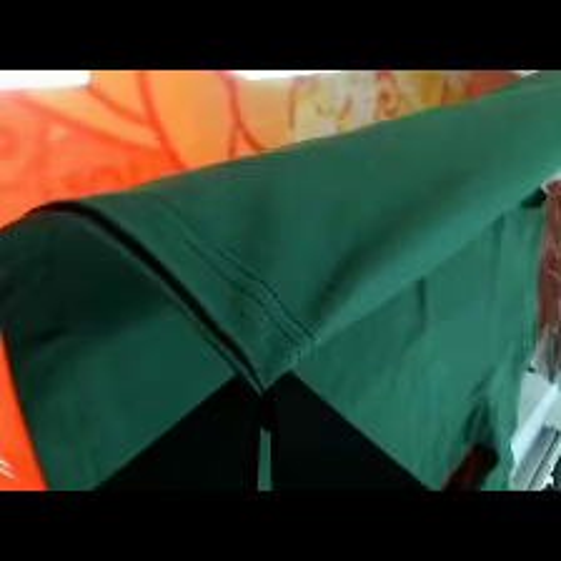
Question: If you measured straight from the spot at pixel (36, 171) to the spot at pixel (517, 424) with a ruler, what would you get? (Unit: m)
Answer: 0.738

Question: Find the depth of the spot at pixel (517, 424). (Unit: m)
Answer: 0.807

Question: How much farther from the viewer is the spot at pixel (467, 93) than the spot at pixel (166, 174)? (Unit: m)
Answer: 0.276

Question: depth of the spot at pixel (527, 401)
(Unit: m)
Answer: 0.846

Question: Can you tell how far the spot at pixel (76, 439) is from the camera? (Unit: m)
Answer: 0.291

Question: Depth reading at the spot at pixel (304, 96)? (Unit: m)
Answer: 0.401

